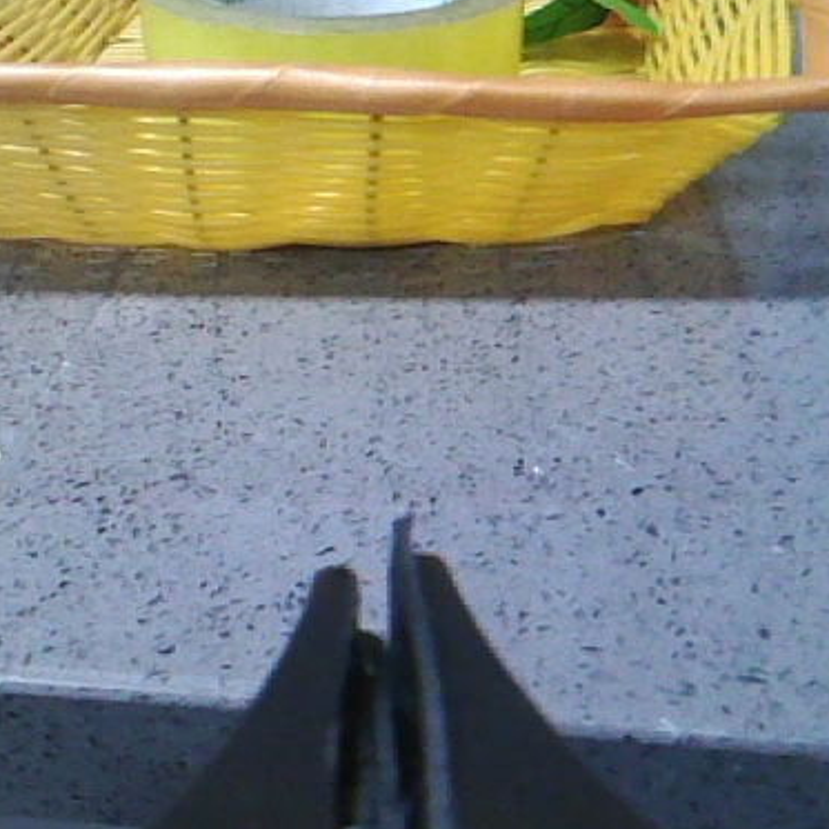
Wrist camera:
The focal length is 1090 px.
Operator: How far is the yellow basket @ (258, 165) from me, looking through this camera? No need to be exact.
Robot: about 28 cm
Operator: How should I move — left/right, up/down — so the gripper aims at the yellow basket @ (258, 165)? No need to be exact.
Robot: left by 3 cm, up by 2 cm
